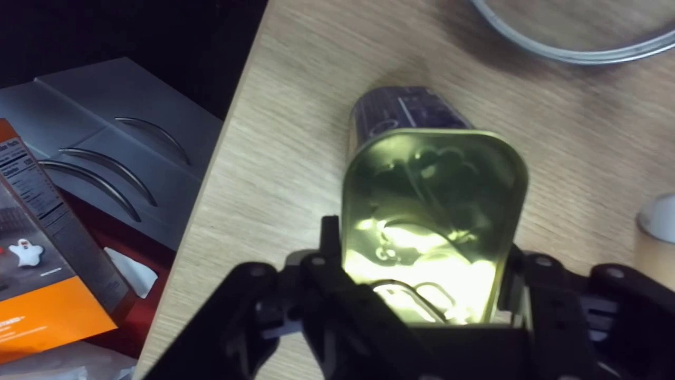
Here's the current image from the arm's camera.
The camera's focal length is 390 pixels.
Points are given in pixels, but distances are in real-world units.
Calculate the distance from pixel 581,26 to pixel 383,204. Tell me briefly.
About 14.4cm, straight-line.

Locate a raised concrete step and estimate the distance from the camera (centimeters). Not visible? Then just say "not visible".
not visible

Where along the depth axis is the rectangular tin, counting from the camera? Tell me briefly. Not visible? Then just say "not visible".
Looks like 13.2cm.

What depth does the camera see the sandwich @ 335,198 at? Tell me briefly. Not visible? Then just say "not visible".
not visible

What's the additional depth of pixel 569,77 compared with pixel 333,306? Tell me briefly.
It's 10.4cm farther away.

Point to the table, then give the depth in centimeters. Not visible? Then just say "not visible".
285,132, 21.1cm

